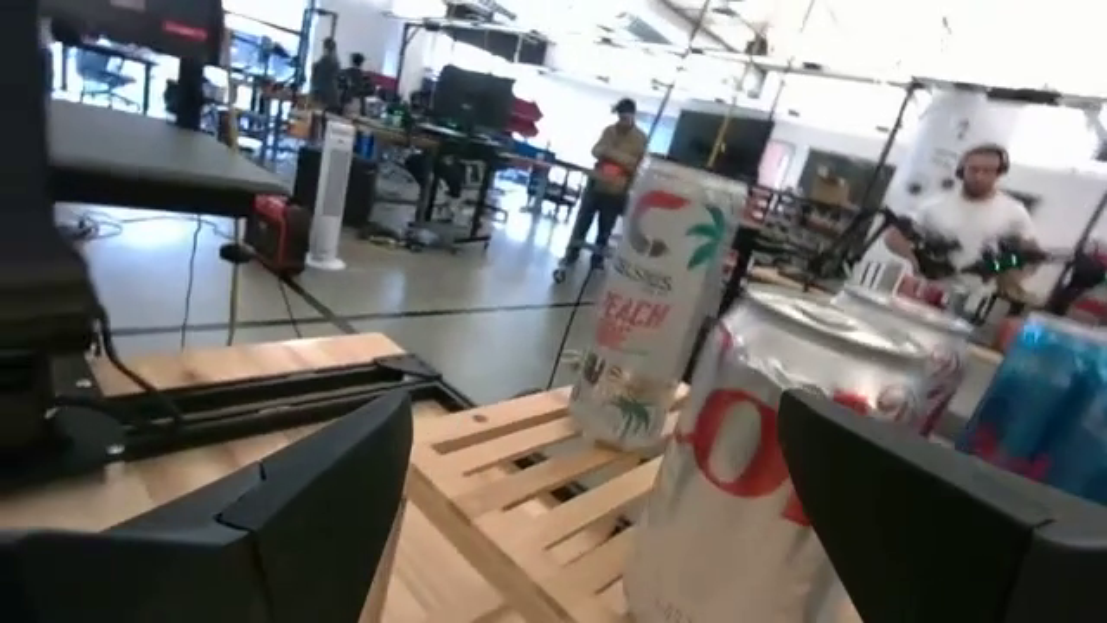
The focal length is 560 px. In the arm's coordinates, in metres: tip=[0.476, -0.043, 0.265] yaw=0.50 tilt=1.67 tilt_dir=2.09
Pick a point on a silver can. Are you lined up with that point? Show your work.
Silver can: at (896, 314)
Where the gripper would land if lowered straight down: below the picture
Offset right in the picture ~ 0.135 m
Offset up in the picture ~ 0.127 m
Picture right, in the arm's axes = (cos(yaw), sin(yaw)) = (cos(0.50), sin(0.50)) = (0.878, 0.479)
Picture up, in the arm's axes = (-sin(yaw), cos(yaw)) = (-0.479, 0.878)
Move = offset right * picture right + offset up * picture up = 0.135 * (0.878, 0.479) + 0.127 * (-0.479, 0.878) = (0.058, 0.176) m
New position = tip + move = (0.476, -0.043) + (0.058, 0.176) = (0.534, 0.133) m
Distance to move = sqrt(0.058**2 + 0.176**2) = 0.185 m
Lined up (within 0.02 m)? 0.185 >= 0.02, so no
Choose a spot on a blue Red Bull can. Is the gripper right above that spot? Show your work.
Blue Red Bull can: at (1035, 431)
Where the gripper would land if lowered straight down: below the picture
Offset right in the picture ~ 0.186 m
Offset up in the picture ~ 0.097 m
Picture right, in the arm's axes = (cos(yaw), sin(yaw)) = (cos(0.50), sin(0.50)) = (0.878, 0.479)
Picture up, in the arm's axes = (-sin(yaw), cos(yaw)) = (-0.479, 0.878)
Move = offset right * picture right + offset up * picture up = 0.186 * (0.878, 0.479) + 0.097 * (-0.479, 0.878) = (0.117, 0.174) m
New position = tip + move = (0.476, -0.043) + (0.117, 0.174) = (0.593, 0.131) m
Distance to move = sqrt(0.117**2 + 0.174**2) = 0.210 m
Lined up (within 0.02 m)? 0.210 >= 0.02, so no
